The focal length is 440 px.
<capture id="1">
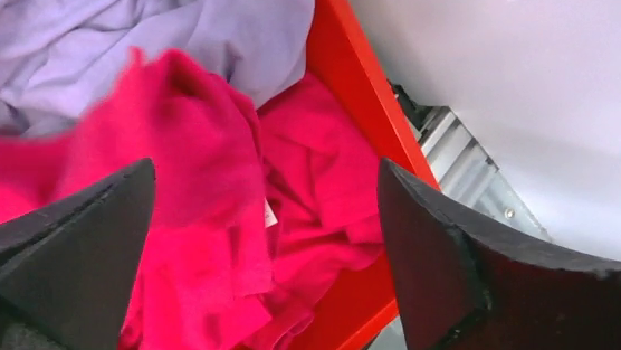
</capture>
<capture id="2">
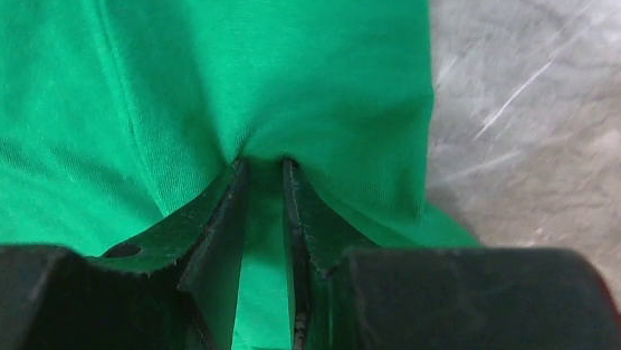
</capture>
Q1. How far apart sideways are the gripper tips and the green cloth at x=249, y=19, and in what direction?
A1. 0.004 m left or so.

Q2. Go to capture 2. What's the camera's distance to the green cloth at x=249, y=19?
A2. 0.130 m from the camera.

